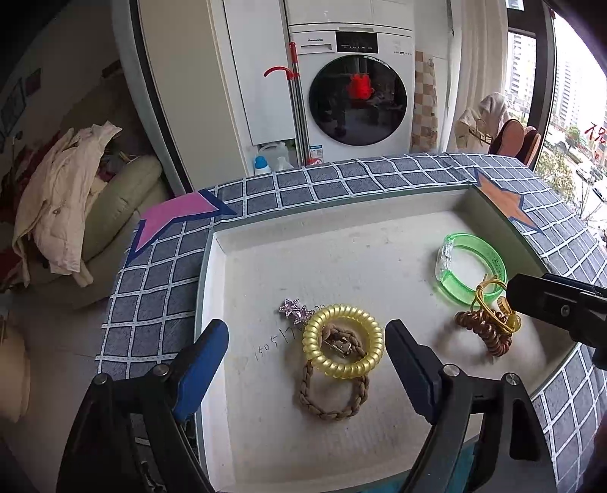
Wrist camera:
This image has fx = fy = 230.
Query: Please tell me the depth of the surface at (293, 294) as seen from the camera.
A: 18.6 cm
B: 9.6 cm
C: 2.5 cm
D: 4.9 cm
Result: A
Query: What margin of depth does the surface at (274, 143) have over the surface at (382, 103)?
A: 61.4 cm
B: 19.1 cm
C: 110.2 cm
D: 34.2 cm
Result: B
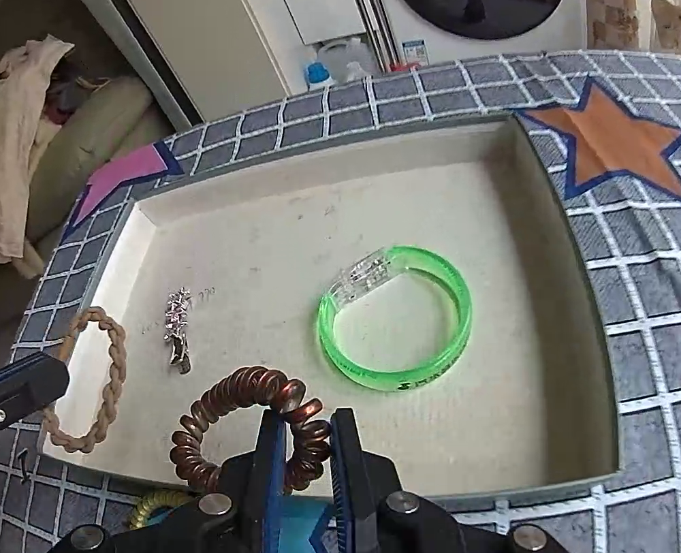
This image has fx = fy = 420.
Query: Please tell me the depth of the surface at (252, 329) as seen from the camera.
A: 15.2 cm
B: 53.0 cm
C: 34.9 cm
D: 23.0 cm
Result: D
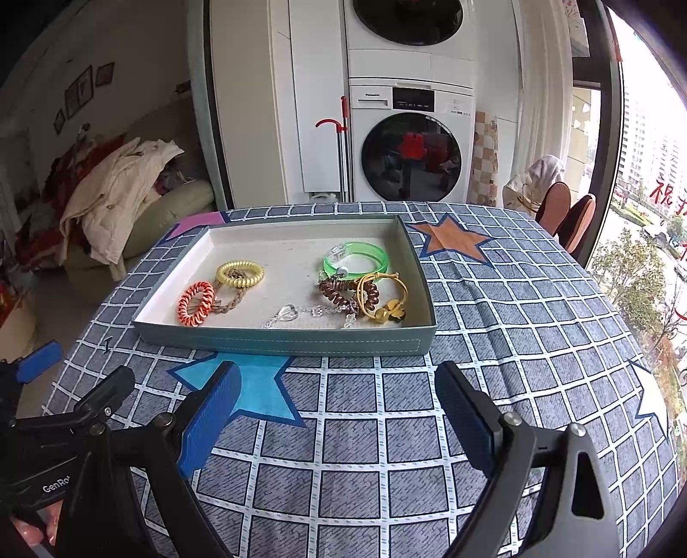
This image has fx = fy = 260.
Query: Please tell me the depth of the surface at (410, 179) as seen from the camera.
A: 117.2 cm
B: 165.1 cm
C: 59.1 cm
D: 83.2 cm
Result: A
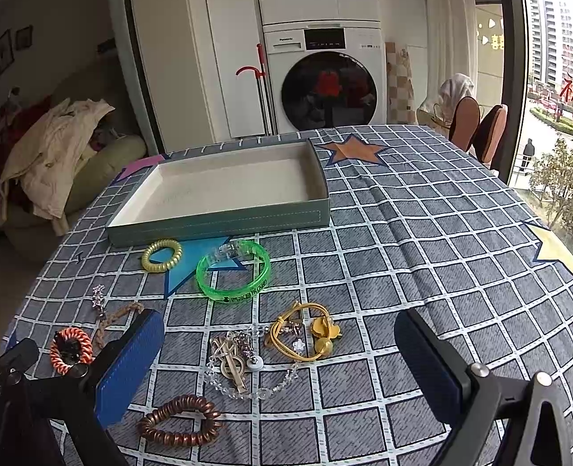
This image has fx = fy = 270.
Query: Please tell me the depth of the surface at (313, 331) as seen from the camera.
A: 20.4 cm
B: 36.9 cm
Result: A
